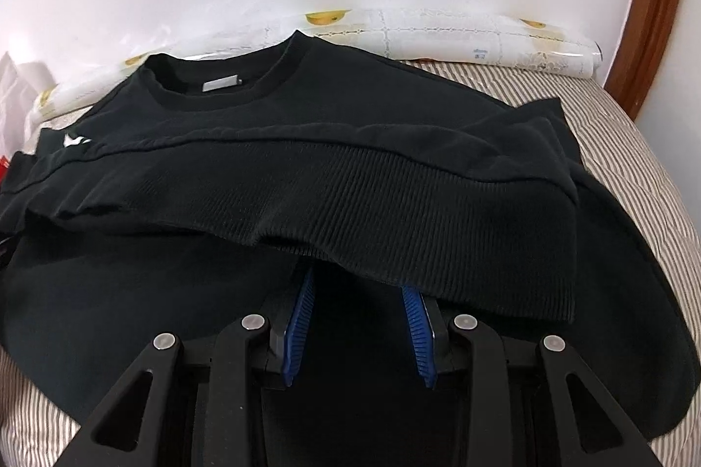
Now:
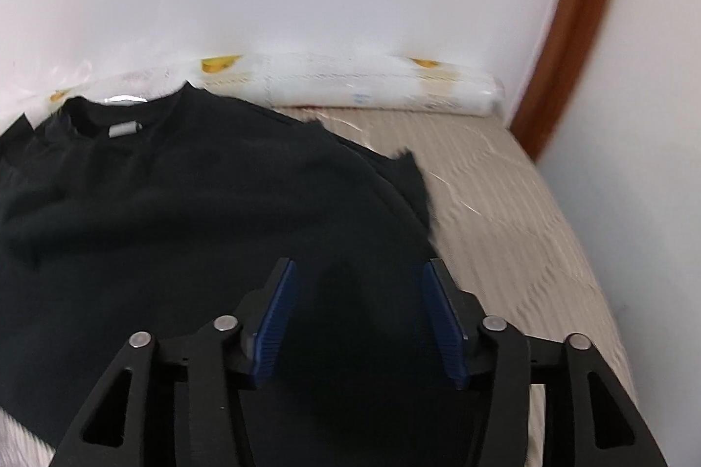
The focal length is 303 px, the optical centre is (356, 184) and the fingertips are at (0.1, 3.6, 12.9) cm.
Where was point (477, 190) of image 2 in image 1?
[601, 148]
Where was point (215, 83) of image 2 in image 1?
[327, 34]
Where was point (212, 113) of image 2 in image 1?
[328, 60]
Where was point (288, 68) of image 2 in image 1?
[403, 21]
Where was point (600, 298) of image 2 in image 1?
out of view
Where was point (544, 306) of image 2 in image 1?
[667, 265]
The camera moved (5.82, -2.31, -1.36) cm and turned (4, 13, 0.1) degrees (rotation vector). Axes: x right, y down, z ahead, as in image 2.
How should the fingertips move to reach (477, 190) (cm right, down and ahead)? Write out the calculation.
Same point in image 1: (601, 148)
Lens distortion: too large to triangulate
Depth ≈ 27.1 cm
Right of the camera ≈ 11.5 cm
Down from the camera ≈ 0.6 cm
From the fingertips = (right, down, depth) - fingertips = (11.5, 0.6, 27.1) - (0.1, 3.6, 12.9) = (11.4, -3.0, 14.2) cm
If I closed now, would that point be between the fingertips? no
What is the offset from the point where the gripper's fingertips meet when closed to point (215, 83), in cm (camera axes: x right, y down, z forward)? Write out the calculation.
Same point in image 1: (327, 34)
Lens distortion: too large to triangulate
Depth ≈ 28.9 cm
Right of the camera ≈ -15.2 cm
Down from the camera ≈ -10.9 cm
From the fingertips = (right, down, depth) - fingertips = (-15.2, -10.9, 28.9) - (0.1, 3.6, 12.9) = (-15.3, -14.5, 16.0) cm
If I closed now, would that point be between the fingertips? no
